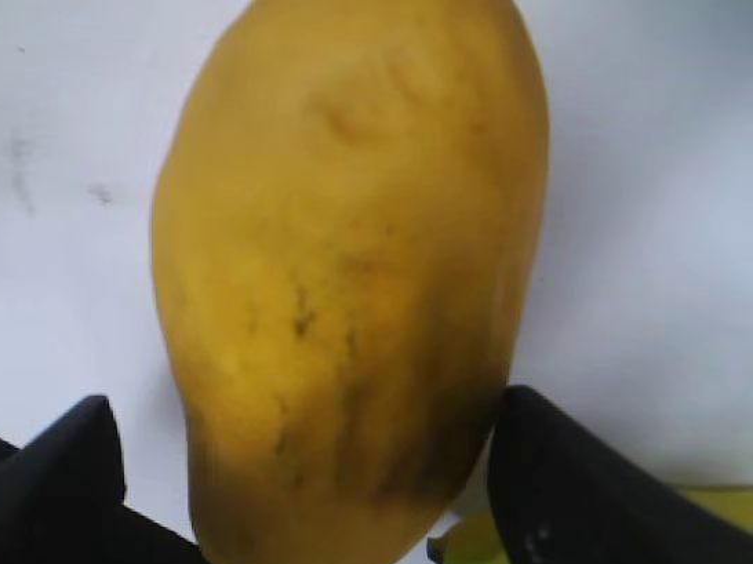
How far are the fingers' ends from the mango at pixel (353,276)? about 4cm
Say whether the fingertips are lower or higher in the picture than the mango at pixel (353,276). lower
